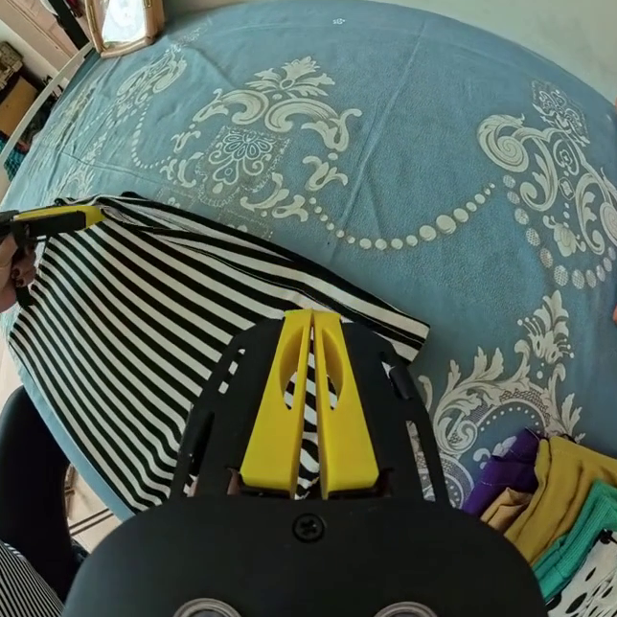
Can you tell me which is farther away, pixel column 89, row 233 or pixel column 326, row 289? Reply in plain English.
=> Between pixel column 89, row 233 and pixel column 326, row 289, the greater distance from the camera belongs to pixel column 89, row 233.
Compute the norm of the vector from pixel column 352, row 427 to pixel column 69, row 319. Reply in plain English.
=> distance from pixel column 352, row 427 to pixel column 69, row 319 is roughly 0.460 m
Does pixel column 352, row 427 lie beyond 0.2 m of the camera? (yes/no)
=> No.
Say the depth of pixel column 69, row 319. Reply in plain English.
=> Measured from the camera, pixel column 69, row 319 is 0.320 m away.
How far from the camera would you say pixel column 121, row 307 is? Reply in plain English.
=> The estimated depth of pixel column 121, row 307 from the camera is 0.297 m.
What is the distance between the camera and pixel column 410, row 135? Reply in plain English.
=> Seen from the camera, pixel column 410, row 135 lies at a depth of 0.268 m.
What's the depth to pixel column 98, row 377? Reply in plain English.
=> The image puts pixel column 98, row 377 at a depth of 0.287 m.
